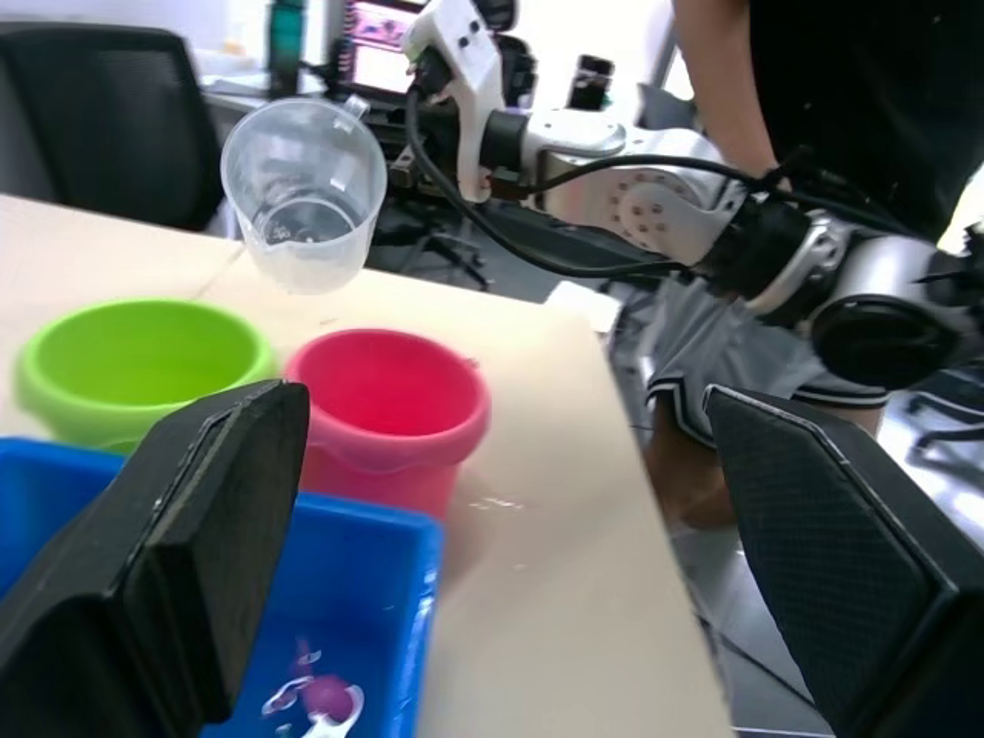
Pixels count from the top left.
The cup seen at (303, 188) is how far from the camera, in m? 0.371 m
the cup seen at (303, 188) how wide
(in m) 0.093 m
